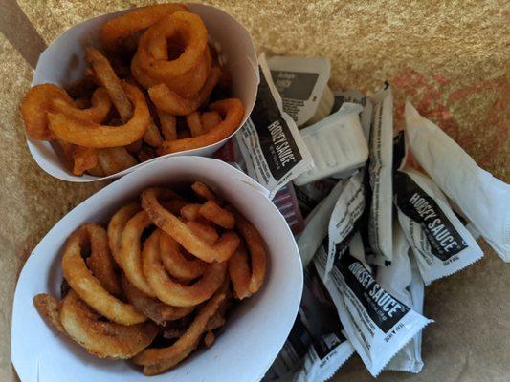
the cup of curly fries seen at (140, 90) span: 11 centimeters
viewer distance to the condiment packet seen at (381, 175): 39 centimeters
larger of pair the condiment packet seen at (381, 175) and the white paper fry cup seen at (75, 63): the white paper fry cup
